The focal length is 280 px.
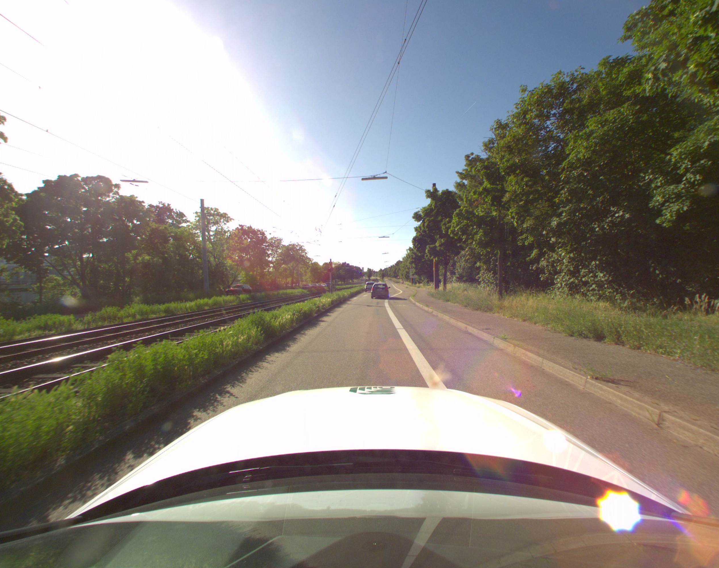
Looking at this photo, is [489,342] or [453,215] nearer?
[489,342]

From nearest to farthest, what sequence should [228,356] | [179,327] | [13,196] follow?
[228,356] → [179,327] → [13,196]

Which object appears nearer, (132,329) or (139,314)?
(132,329)

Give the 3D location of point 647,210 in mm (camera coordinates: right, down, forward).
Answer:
(9698, -2441, 8990)

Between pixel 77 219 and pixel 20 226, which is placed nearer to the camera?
pixel 20 226

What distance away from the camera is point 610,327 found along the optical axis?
6297 millimetres

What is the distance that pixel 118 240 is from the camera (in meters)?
23.7

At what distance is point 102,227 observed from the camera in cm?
2408

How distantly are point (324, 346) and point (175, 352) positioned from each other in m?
3.48

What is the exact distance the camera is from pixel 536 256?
1965 centimetres

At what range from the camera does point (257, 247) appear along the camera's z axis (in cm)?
5903

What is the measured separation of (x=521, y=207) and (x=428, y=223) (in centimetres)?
1204

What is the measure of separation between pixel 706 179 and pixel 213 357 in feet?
43.9

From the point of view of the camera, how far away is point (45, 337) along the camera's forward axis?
885 centimetres

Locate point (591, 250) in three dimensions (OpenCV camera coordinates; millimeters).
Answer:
(9744, -1400, 11322)

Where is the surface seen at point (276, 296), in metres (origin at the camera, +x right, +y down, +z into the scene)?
(-8.76, 1.31, 29.84)

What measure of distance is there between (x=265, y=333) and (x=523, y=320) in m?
8.18

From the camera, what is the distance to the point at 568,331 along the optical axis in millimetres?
6739

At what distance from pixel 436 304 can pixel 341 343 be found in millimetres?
11568

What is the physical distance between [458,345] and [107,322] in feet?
42.2

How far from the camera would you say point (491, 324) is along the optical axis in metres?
8.95

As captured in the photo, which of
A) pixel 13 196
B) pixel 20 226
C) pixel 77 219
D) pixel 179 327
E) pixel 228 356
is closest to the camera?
pixel 228 356

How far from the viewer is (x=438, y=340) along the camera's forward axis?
7260 mm
